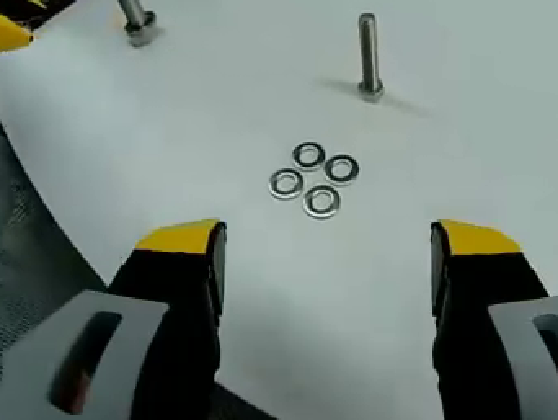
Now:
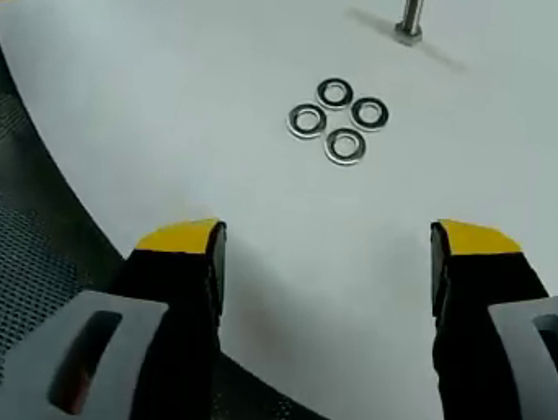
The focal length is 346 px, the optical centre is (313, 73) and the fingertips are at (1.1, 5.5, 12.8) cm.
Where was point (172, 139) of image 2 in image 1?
[169, 211]
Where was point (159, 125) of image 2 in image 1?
[156, 198]
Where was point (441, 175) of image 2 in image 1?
[415, 213]
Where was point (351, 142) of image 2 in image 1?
[326, 197]
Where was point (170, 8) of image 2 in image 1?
[157, 95]
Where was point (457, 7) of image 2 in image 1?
[416, 55]
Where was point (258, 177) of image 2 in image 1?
[247, 236]
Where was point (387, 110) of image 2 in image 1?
[357, 164]
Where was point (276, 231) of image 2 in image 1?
[268, 280]
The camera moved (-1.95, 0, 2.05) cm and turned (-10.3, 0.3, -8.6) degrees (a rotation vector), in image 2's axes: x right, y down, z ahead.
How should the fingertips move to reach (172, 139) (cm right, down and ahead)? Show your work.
Match in image 1: (169, 211)
Lens distortion: too large to triangulate
Estimated depth ≈ 17.0 cm
Right of the camera ≈ -7.5 cm
Down from the camera ≈ 3.5 cm
From the fingertips = (right, down, depth) − fingertips = (-7.5, 3.5, 17.0) − (1.1, 5.5, 12.8) = (-8.6, -2.0, 4.2) cm
Between the fingers? no
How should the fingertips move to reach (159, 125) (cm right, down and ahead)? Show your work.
Match in image 1: (156, 198)
Lens distortion: too large to triangulate
Estimated depth ≈ 17.6 cm
Right of the camera ≈ -8.6 cm
Down from the camera ≈ 2.8 cm
From the fingertips = (right, down, depth) − fingertips = (-8.6, 2.8, 17.6) − (1.1, 5.5, 12.8) = (-9.7, -2.7, 4.8) cm
Between the fingers? no
